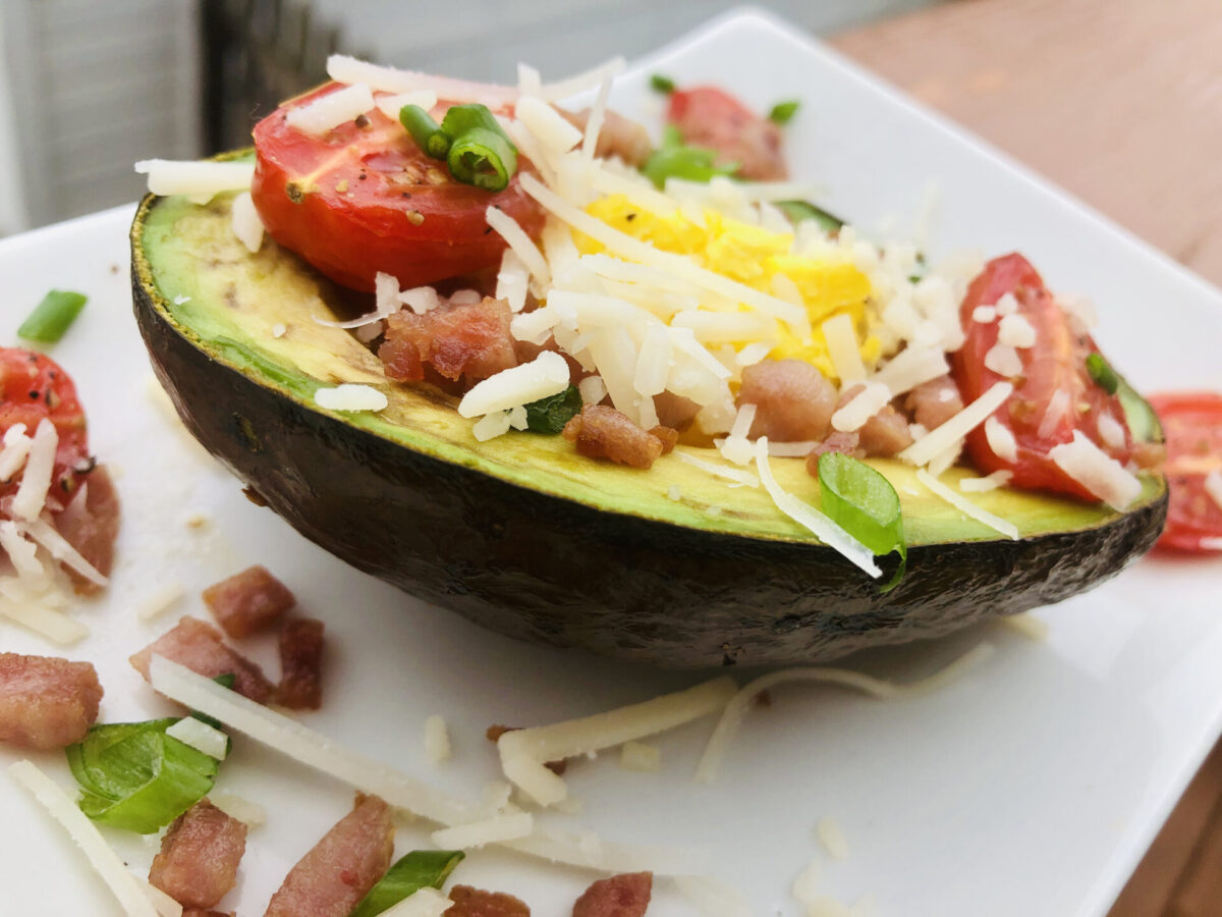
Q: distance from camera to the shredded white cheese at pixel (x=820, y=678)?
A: 16.9 centimeters
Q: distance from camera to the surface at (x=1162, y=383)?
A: 21.1 centimeters
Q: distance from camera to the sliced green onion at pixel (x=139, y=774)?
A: 14.7 centimeters
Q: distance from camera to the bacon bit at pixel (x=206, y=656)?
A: 15.8 centimeters
